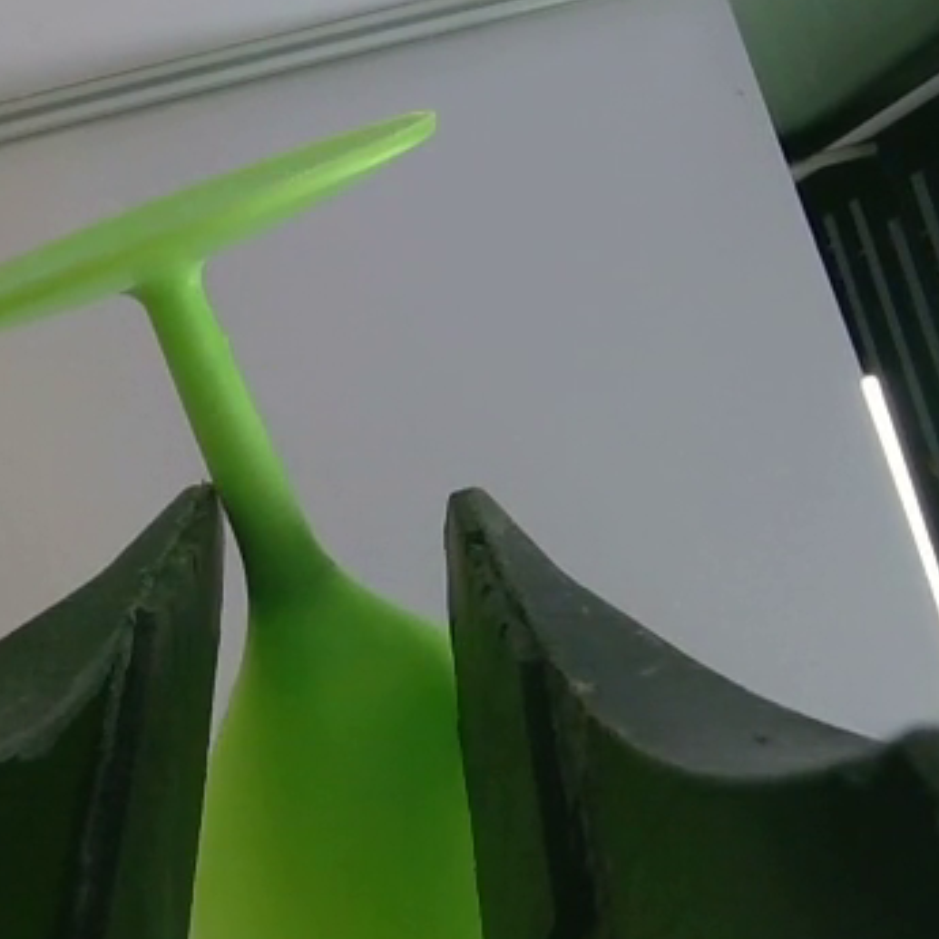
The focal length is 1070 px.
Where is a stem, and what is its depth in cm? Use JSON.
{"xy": [281, 553], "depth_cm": 13.3}
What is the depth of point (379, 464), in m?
0.924
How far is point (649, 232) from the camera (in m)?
0.959
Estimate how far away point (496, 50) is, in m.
0.976
